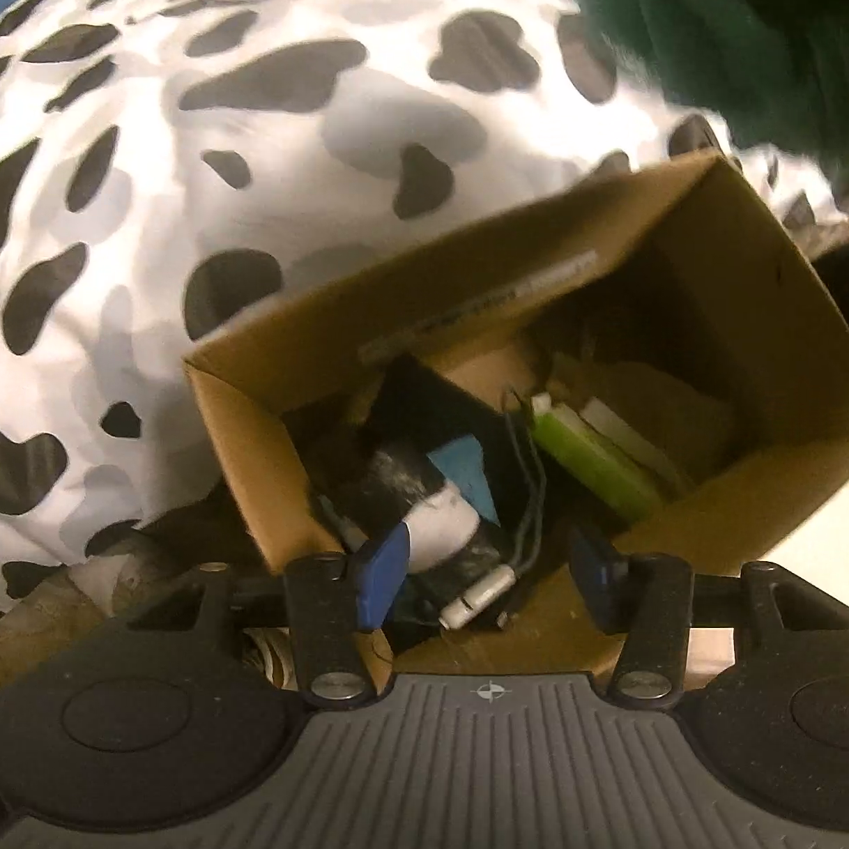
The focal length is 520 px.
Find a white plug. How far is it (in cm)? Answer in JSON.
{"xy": [481, 597], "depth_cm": 20.7}
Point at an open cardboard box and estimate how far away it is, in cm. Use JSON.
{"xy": [760, 498], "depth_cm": 21.7}
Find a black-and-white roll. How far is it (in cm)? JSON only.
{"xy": [418, 498], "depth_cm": 20.5}
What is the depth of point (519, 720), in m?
0.055
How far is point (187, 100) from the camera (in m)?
0.208
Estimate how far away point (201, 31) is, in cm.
23.3
